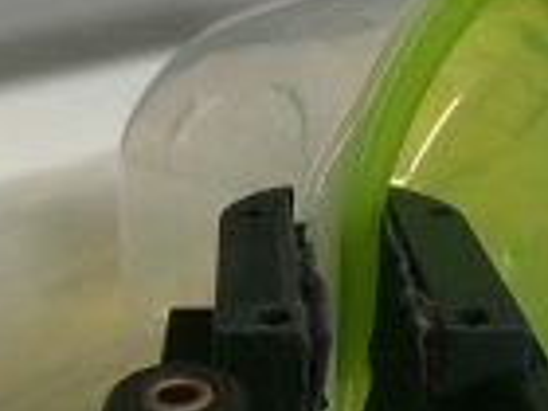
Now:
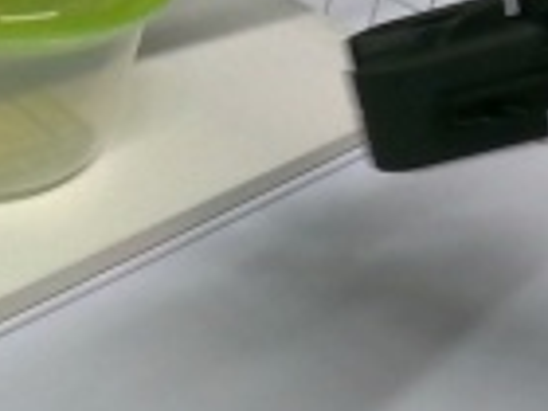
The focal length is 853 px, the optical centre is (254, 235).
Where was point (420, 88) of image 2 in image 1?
moved
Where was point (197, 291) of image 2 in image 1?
hidden
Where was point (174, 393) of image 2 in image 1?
out of view
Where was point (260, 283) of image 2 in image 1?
hidden
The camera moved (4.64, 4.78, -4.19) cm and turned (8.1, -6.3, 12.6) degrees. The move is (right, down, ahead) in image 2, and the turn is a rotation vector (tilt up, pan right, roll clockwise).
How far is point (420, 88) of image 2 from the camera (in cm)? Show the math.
In image 1: it moved, so can't triangulate
Depth ≈ 17.9 cm
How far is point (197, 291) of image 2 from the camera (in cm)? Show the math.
In image 1: hidden, so can't triangulate
Depth ≈ 25.7 cm
